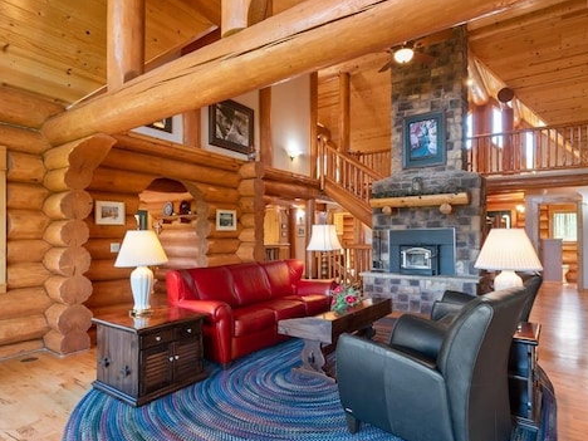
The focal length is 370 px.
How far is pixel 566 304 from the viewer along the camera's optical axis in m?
6.26

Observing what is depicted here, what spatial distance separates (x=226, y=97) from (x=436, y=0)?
1.58 metres

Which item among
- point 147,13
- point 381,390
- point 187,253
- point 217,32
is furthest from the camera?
point 187,253

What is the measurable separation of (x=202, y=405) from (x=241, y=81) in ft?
7.71

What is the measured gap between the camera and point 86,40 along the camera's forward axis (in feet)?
12.0

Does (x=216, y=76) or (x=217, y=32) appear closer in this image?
(x=216, y=76)

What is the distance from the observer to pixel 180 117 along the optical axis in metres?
5.38

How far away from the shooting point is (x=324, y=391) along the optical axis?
2934mm

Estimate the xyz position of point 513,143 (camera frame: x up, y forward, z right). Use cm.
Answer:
(159, 738, 456)

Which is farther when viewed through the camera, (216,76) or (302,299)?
(302,299)

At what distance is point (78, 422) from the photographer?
2547 millimetres

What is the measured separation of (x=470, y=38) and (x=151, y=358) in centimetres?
769

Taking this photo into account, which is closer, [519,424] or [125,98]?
[519,424]

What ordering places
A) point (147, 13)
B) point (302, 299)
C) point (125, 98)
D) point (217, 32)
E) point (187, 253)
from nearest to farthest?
point (125, 98) → point (147, 13) → point (302, 299) → point (217, 32) → point (187, 253)

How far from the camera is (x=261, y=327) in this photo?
377 centimetres

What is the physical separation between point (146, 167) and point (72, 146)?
1115 mm

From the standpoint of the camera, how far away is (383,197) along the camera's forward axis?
643cm

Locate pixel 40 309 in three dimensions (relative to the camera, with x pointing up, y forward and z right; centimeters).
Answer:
(-96, 411, -271)

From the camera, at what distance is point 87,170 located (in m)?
4.00

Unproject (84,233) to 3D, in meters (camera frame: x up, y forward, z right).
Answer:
(-0.13, 4.03, -2.21)

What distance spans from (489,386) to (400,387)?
1.49 feet

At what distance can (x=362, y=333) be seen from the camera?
3911 millimetres

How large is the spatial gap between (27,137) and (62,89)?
625 mm
